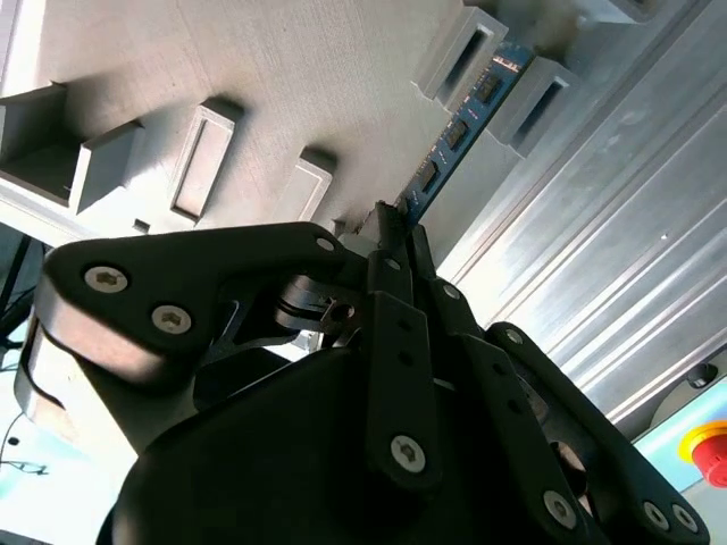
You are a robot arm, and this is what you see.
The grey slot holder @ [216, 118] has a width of 1.7 cm.
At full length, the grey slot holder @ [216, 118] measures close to 5.7 cm.
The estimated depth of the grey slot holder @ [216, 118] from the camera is 19.0 cm.
